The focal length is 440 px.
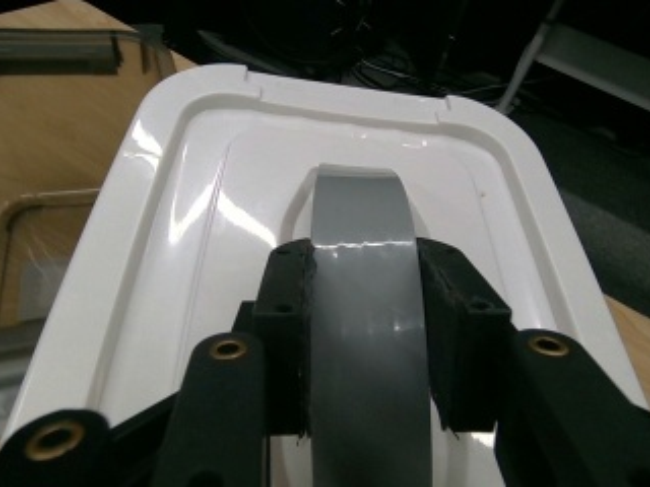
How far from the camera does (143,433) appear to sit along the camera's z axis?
6.0cm

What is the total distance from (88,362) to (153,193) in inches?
3.00

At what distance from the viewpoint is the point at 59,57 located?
299 millimetres

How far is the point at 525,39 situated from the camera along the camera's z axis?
1790mm

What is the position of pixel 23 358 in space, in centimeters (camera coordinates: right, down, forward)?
(-11.2, 4.3, 16.3)

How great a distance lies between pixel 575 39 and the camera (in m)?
1.60

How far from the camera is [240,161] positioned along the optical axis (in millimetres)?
185

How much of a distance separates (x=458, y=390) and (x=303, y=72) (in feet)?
5.84

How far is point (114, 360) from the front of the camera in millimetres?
120

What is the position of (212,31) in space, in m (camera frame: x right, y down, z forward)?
(-0.420, -0.792, 1.640)

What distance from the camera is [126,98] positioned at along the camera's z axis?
0.33m

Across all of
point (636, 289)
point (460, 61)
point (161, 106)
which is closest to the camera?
point (161, 106)

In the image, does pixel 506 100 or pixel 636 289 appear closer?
pixel 636 289

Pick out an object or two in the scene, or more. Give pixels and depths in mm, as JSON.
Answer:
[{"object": "grey tape strap", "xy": [364, 305], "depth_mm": 89}]

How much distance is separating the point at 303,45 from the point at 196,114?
5.163 feet

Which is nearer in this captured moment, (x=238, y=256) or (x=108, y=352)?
(x=108, y=352)

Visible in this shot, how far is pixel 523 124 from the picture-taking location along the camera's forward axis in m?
1.80
